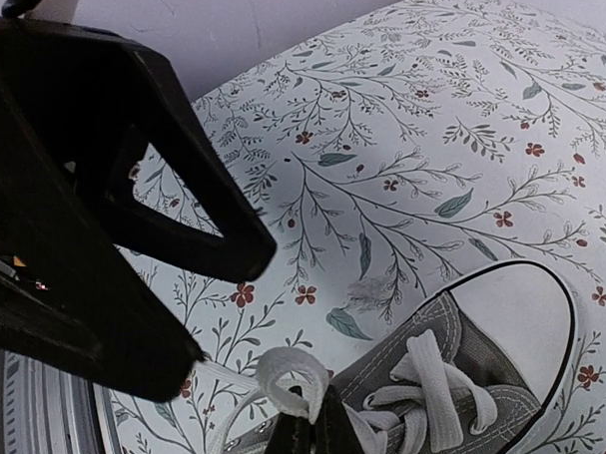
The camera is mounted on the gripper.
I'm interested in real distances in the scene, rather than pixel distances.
The distance separating the point at (x=91, y=276) and the point at (x=332, y=57) is roughly 439mm.
Of the point at (x=438, y=360) and the point at (x=318, y=349), the lower depth value goes to the point at (x=438, y=360).
From the point at (x=318, y=349) to the point at (x=413, y=368) it is 82mm.
As far as I can tell, the point at (x=332, y=57) is 411mm from the camera.
Straight-line distance, the point at (x=448, y=450) to the point at (x=194, y=92): 578mm.
The point at (x=91, y=276) has a depth from the camera of 46mm.
Along the camera's viewing axis, the point at (x=194, y=92) is 525mm out.
